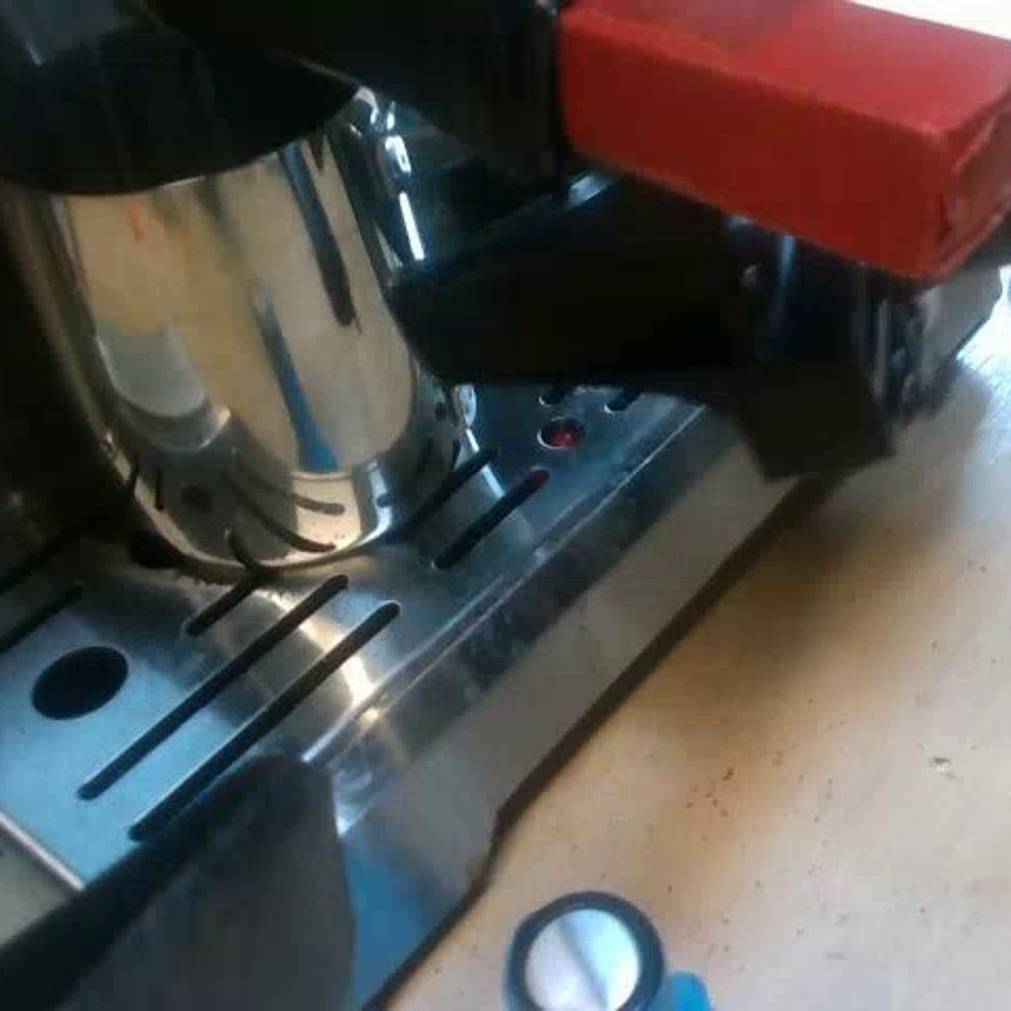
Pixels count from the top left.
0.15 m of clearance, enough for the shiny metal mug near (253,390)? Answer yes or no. Yes.
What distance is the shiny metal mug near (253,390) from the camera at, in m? 0.252 m.
